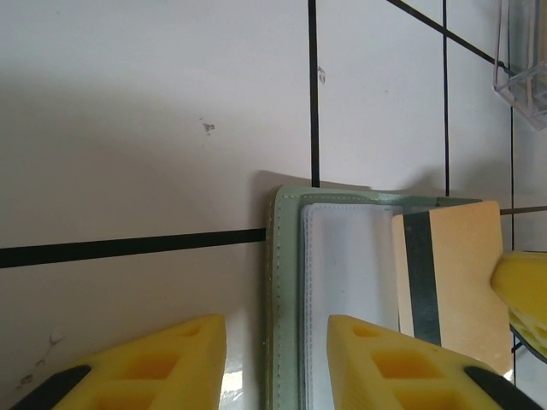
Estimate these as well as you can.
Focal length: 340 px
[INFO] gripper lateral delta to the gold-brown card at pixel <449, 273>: 7 cm right
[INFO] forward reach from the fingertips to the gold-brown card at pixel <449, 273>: 5 cm
